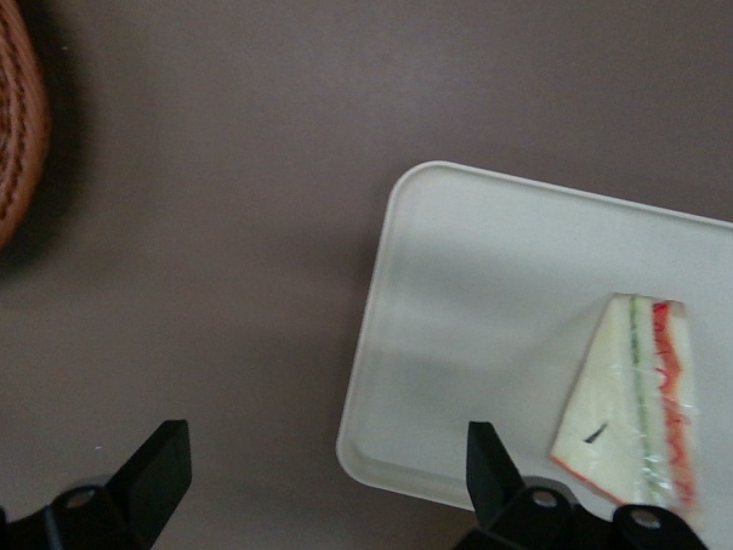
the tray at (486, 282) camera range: 348 millimetres.
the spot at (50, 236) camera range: 378 millimetres.
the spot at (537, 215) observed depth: 333 millimetres.
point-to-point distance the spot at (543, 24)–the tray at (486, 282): 176 millimetres.
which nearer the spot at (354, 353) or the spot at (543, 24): The spot at (543, 24).
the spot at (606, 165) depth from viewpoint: 321 millimetres.
